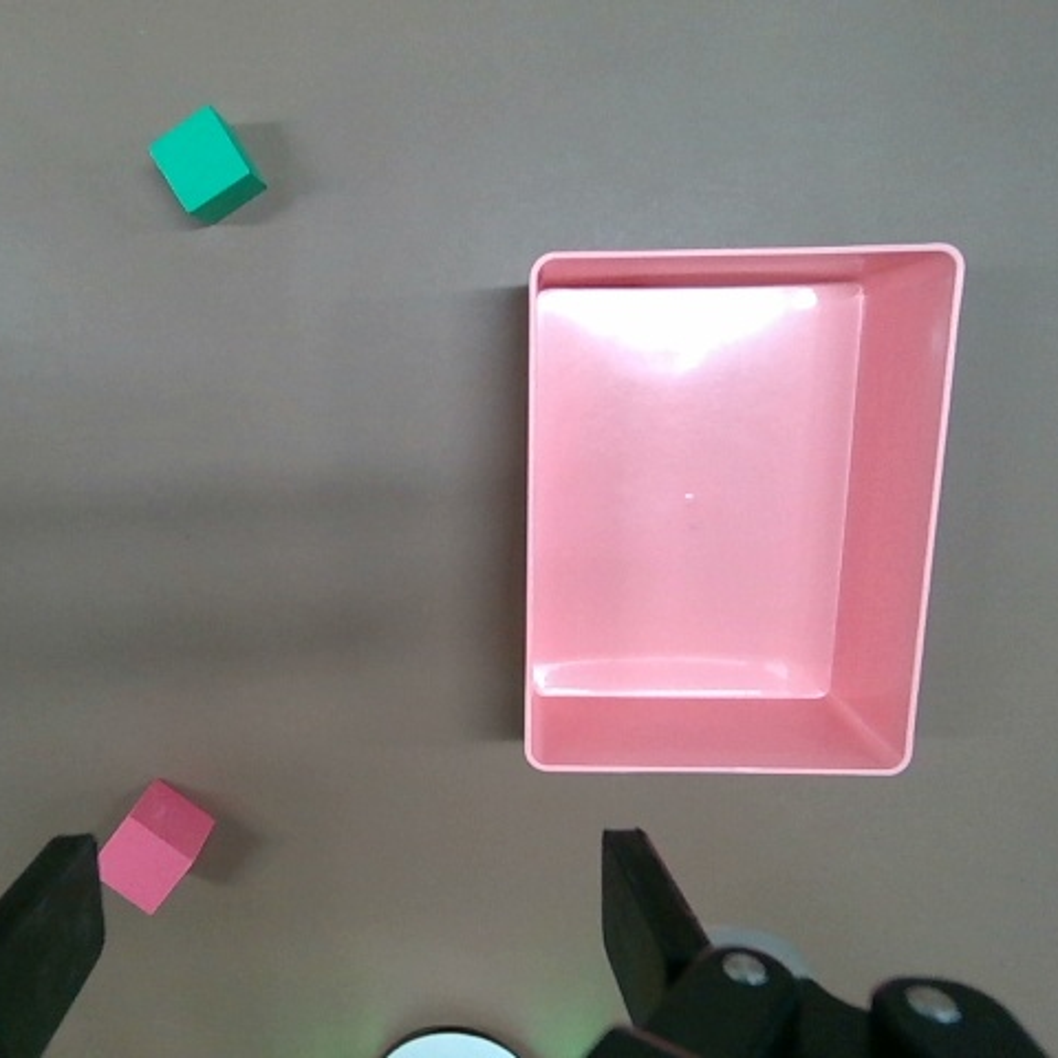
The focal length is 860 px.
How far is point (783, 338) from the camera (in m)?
0.582
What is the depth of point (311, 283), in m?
0.598
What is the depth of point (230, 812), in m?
0.689
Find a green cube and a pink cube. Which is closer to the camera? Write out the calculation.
Green cube: at (199, 155), depth ≈ 53.9 cm
Pink cube: at (146, 858), depth ≈ 63.1 cm
Compare the depths: 53.9 < 63.1
Closer to the camera: green cube
